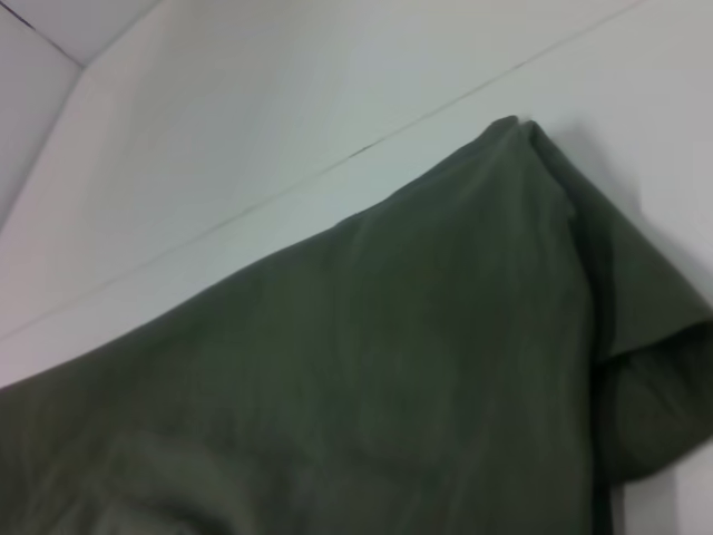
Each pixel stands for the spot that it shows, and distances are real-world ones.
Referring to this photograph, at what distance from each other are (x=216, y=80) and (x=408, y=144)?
364 millimetres

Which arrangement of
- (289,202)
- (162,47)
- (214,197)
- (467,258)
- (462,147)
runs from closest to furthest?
(467,258)
(462,147)
(289,202)
(214,197)
(162,47)

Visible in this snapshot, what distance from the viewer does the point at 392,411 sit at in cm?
30.1

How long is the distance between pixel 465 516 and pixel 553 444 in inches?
1.63

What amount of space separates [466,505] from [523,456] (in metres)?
0.027

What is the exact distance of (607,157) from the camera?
11.94 inches

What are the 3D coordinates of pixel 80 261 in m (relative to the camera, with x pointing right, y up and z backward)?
(-0.286, 0.010, -0.691)

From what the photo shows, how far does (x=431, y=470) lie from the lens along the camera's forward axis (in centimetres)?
26.9

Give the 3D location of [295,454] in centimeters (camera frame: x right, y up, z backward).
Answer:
(-3.2, -8.8, -32.7)

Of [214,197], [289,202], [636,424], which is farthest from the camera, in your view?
[214,197]

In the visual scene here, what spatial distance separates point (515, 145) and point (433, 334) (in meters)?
0.107

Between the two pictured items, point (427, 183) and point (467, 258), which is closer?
point (467, 258)

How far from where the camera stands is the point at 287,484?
1.047 feet

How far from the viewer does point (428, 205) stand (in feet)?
1.189

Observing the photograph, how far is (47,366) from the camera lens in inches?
23.60

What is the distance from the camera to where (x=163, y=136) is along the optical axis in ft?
2.382

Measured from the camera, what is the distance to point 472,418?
271mm

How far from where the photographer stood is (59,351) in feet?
1.966

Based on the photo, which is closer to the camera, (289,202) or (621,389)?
(621,389)

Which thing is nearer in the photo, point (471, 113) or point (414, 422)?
point (414, 422)

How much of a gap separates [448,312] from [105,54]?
1020 mm

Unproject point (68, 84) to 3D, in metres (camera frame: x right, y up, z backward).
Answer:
(-0.496, 0.315, -1.151)

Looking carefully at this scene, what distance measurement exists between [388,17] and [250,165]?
0.157 meters
